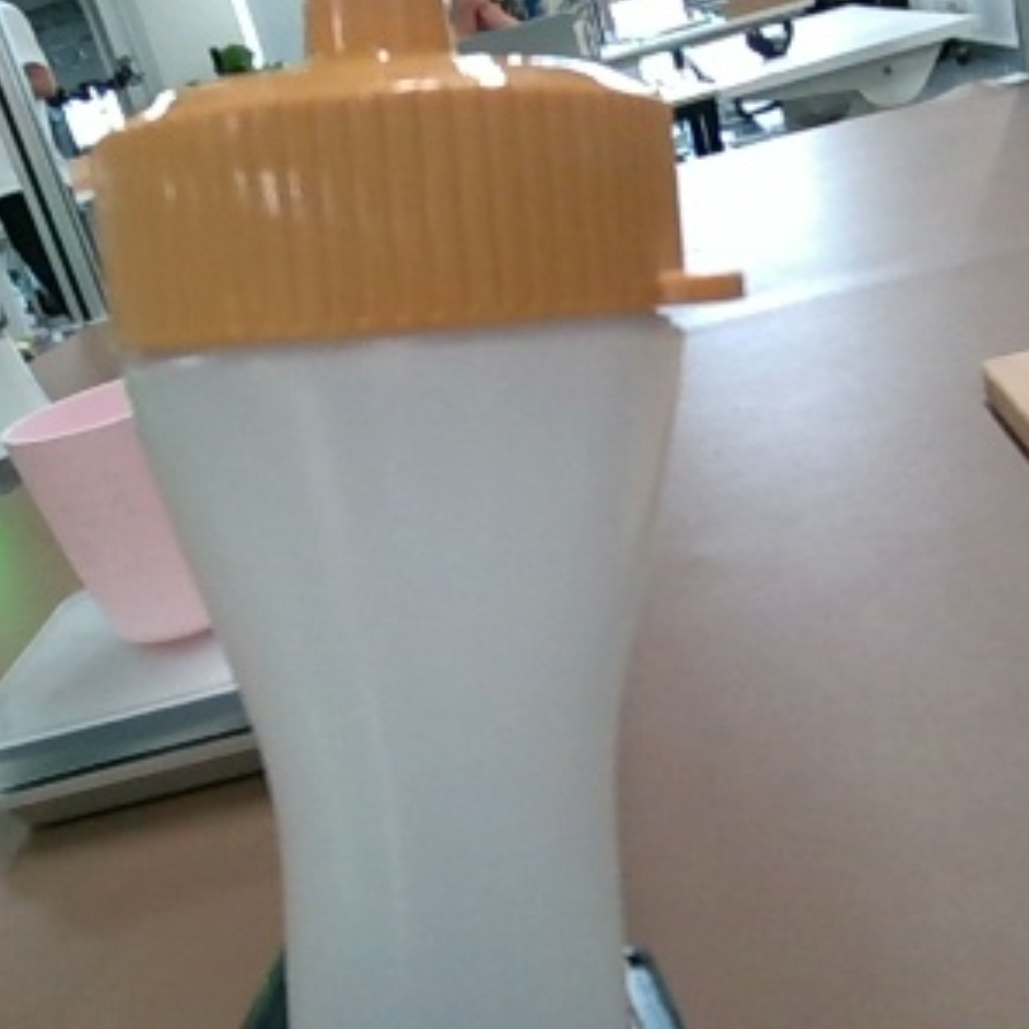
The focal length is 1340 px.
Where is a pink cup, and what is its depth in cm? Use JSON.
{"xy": [74, 450], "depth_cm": 42.8}
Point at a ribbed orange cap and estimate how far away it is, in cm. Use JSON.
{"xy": [391, 184], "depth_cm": 9.6}
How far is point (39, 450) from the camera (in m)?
0.430
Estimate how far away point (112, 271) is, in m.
0.107
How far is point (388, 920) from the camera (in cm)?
11.0
